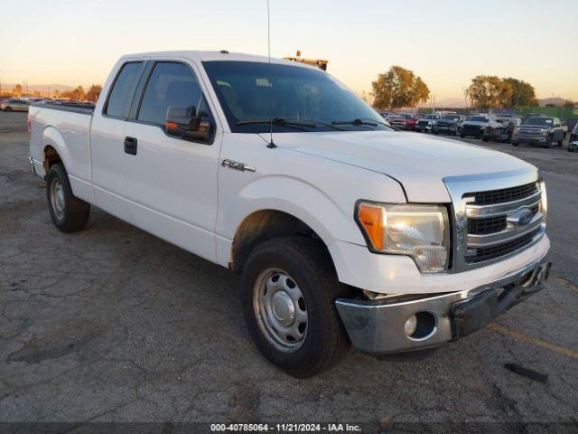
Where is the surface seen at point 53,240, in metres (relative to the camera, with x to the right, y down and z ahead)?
(-2.71, 0.27, 5.81)

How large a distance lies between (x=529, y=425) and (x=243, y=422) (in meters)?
1.55

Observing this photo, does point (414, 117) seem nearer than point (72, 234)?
No

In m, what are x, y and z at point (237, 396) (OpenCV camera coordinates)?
(-0.30, 1.03, 2.90)

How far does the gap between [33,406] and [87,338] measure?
0.80 m

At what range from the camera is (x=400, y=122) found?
40.5m

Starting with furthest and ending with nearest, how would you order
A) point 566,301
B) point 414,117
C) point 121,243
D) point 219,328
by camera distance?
point 414,117 > point 121,243 > point 566,301 > point 219,328

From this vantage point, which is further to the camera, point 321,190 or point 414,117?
point 414,117

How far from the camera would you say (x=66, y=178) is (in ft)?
18.7

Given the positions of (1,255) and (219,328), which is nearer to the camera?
(219,328)

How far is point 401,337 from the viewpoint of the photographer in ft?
8.45

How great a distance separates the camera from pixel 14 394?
9.27 feet

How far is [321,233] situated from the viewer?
2.74m

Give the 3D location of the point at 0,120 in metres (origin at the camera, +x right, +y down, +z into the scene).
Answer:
(-18.28, -6.09, 31.94)

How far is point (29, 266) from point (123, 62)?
219cm

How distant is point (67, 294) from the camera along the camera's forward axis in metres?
4.26

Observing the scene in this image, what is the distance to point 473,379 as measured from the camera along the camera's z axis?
10.4 feet

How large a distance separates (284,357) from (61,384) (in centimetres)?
131

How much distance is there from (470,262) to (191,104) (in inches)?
92.6

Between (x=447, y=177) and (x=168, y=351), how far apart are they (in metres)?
2.11

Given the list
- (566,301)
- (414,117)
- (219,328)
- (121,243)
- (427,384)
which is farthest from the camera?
(414,117)

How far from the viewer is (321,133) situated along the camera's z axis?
3.55 metres

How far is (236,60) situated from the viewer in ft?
13.4
